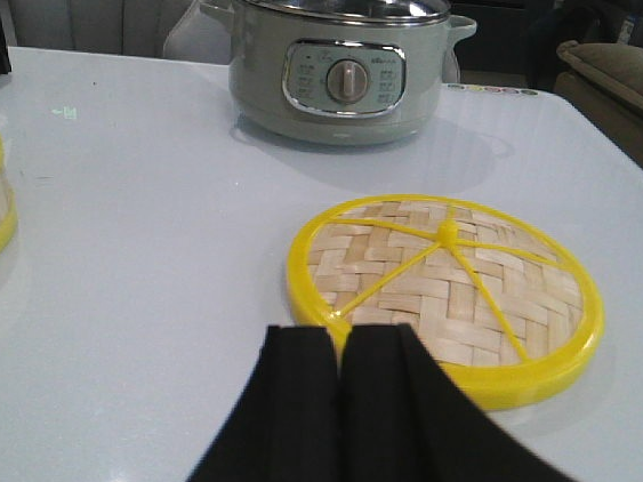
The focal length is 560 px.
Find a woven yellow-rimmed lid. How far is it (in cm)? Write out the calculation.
Location: (505, 308)
Edges: (299, 234), (594, 350)
Apparent span = sqrt((594 - 299)^2 + (350 - 234)^2) = 317 px
Actual span: about 21.3 cm
Depth = focal length * actual span / apparent span = 560 * 21.3 / 317 = 37.6 cm
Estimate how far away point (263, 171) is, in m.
0.557
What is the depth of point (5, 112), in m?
0.623
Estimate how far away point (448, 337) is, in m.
0.331
